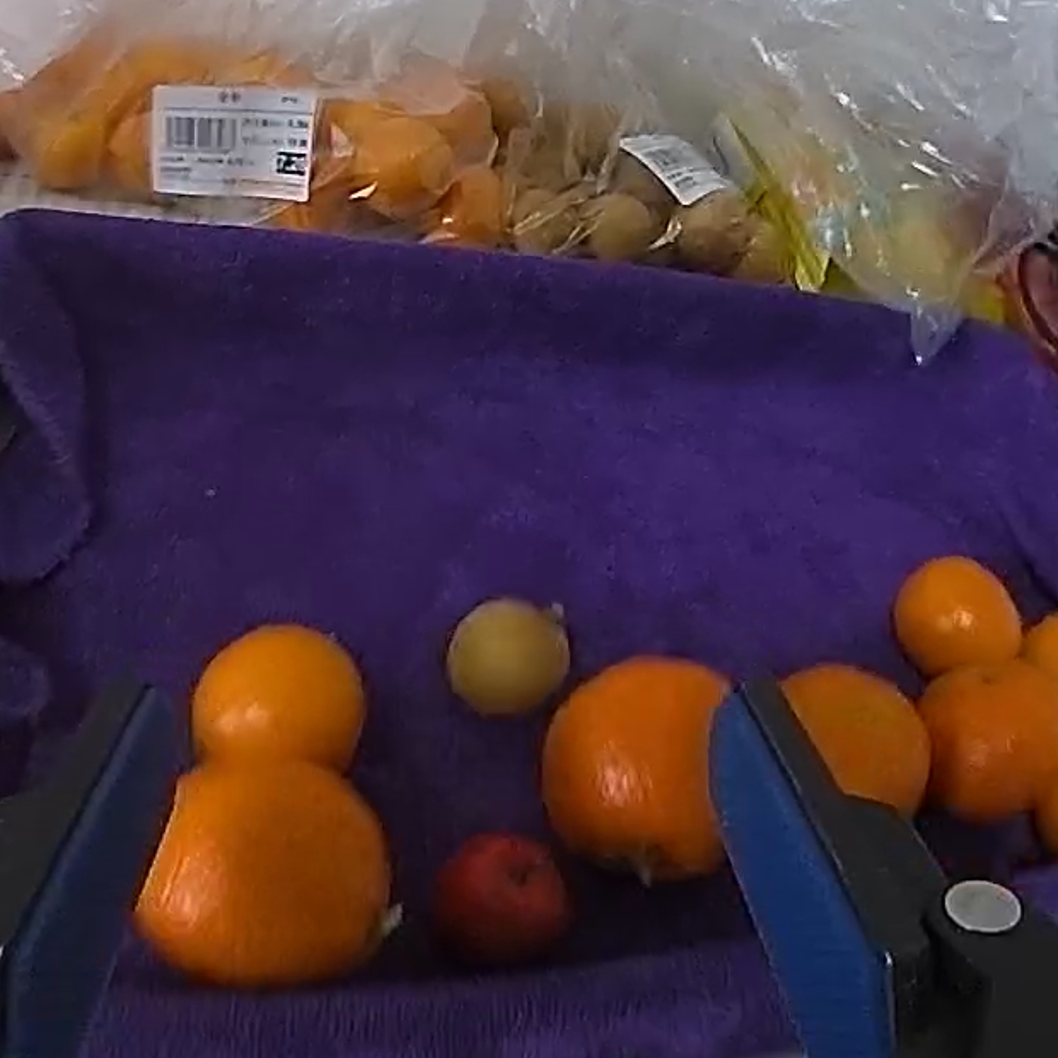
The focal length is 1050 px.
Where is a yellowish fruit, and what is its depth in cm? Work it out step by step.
Location: (511, 652)
Edges: (446, 658), (570, 658)
Size in pixels = 570 - 446 = 124 px
Physical size ≈ 2.6 cm
Depth = focal length · physical size / size in pixels = 1050 · 2.6 / 124 = 22.0 cm
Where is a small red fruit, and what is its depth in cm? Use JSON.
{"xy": [497, 898], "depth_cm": 16.9}
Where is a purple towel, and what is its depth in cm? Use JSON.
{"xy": [461, 441], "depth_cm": 28.4}
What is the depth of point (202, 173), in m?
0.331
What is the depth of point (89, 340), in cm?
26.7
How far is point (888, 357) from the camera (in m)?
0.332
